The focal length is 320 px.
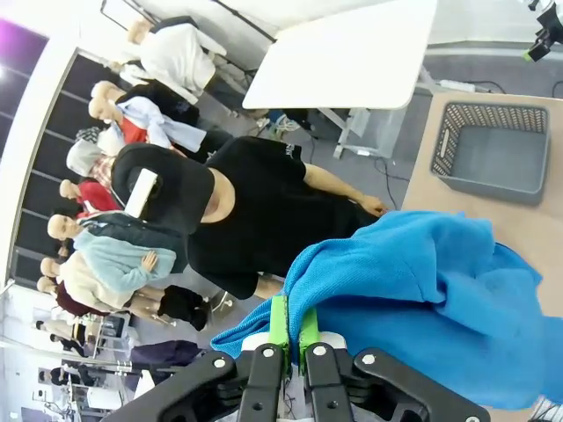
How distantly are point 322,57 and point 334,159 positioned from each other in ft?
3.531

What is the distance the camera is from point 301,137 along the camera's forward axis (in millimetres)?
2801

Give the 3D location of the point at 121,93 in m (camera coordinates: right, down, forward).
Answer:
(-1.231, -0.896, 2.125)

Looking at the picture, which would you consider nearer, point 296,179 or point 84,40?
point 296,179

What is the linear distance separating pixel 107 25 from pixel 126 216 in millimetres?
3588

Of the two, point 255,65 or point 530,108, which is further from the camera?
point 255,65

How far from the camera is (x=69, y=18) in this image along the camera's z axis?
3.530 meters

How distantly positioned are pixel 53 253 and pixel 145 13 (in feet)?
17.227

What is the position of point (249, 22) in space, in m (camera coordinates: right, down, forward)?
(-0.207, -1.176, 1.753)

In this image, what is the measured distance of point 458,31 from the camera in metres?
1.677

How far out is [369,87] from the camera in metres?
1.165

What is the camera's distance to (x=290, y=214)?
0.895m

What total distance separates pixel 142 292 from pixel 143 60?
2193 millimetres

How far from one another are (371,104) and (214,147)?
5.049ft

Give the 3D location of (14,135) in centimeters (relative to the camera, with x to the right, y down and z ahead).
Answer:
(-499.9, -139.5, 431.4)

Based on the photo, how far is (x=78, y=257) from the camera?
93.78 inches

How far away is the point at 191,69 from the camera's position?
2721mm

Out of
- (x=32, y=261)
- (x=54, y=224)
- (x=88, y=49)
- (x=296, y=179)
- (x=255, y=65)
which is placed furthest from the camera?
(x=32, y=261)

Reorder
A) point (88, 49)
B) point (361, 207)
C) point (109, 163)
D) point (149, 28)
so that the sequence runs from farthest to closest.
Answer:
point (88, 49) → point (149, 28) → point (109, 163) → point (361, 207)

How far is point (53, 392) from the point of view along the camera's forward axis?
15.858 ft

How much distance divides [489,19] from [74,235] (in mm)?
2888

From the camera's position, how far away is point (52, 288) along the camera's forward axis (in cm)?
276.5

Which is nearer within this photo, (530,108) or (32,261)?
(530,108)
